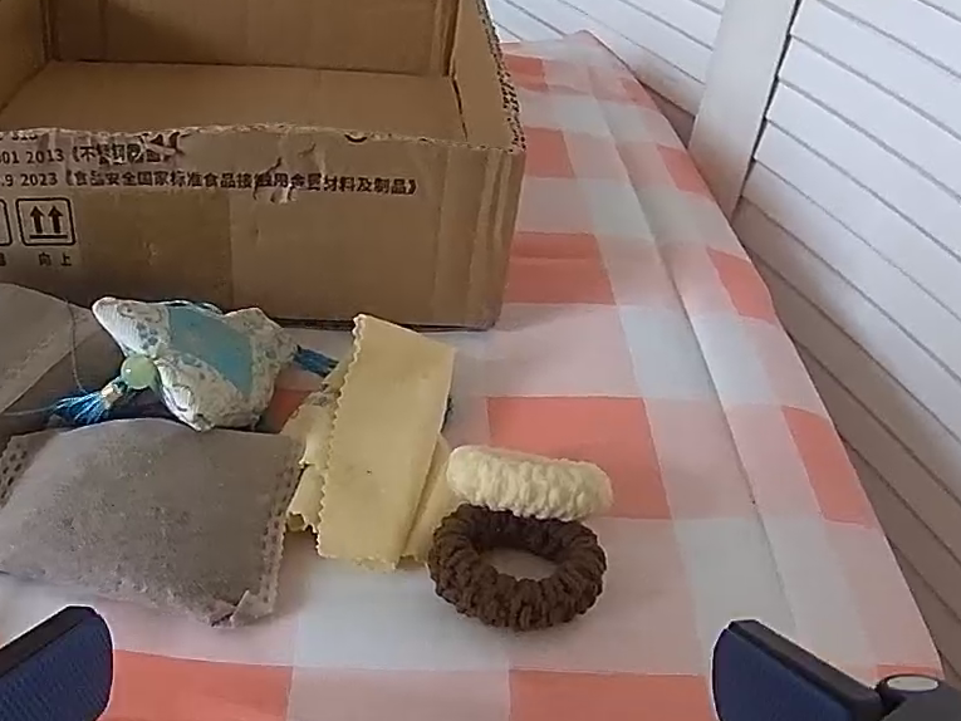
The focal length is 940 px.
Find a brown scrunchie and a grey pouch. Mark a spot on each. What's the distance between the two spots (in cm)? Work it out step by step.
Brown scrunchie: pixel (471, 584), depth ≈ 24.4 cm
Grey pouch: pixel (171, 516), depth ≈ 24.9 cm
Gap in the image plane ≈ 8.3 cm
Depth gap = 24.9 − 24.4 = 0.5 cm
Distance = √(gap in the image plane² + depth gap²) = √(8.3² + 0.5²) = 8.3 cm
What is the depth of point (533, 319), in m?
0.36
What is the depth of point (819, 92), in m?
0.43
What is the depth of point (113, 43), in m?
0.50
